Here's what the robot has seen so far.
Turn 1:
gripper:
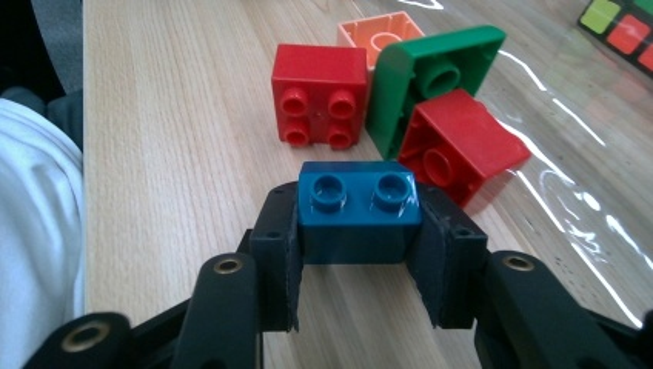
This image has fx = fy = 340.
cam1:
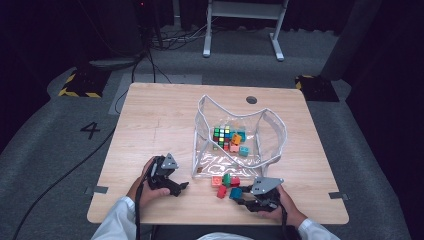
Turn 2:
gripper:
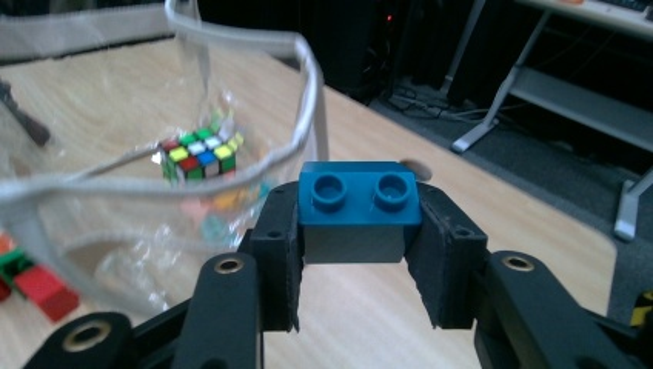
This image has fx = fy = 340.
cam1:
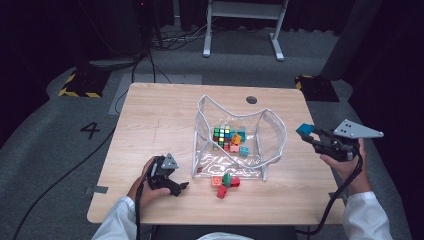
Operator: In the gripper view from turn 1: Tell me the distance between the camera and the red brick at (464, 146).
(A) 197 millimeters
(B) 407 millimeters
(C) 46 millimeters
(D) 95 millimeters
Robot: (D) 95 millimeters
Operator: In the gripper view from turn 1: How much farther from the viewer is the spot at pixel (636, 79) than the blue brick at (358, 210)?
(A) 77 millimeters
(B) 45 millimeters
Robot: (A) 77 millimeters
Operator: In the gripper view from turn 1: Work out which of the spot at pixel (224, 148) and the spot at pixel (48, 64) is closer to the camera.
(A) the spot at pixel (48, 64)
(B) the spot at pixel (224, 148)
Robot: (B) the spot at pixel (224, 148)
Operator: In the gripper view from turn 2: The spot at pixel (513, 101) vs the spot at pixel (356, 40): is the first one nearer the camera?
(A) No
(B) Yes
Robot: (A) No
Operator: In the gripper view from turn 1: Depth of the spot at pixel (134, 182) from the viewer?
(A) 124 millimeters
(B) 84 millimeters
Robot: (A) 124 millimeters
